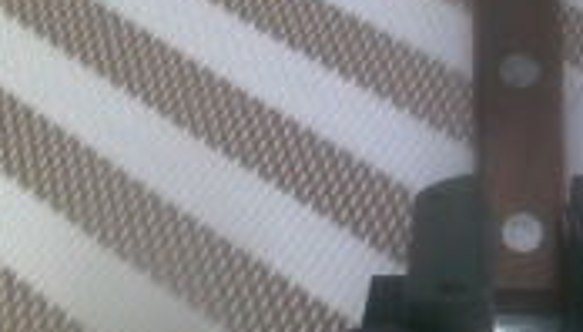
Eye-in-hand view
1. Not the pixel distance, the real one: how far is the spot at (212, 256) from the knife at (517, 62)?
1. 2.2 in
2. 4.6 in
1. 2.2 in
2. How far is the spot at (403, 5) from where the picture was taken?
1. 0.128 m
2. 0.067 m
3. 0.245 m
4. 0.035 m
1. 0.128 m
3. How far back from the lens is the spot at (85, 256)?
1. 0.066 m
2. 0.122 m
2. 0.122 m
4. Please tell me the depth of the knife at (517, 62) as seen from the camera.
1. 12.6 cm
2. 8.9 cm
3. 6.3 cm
2. 8.9 cm
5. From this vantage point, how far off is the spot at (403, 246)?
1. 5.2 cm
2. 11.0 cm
2. 11.0 cm
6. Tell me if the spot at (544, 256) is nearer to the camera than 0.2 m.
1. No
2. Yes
2. Yes
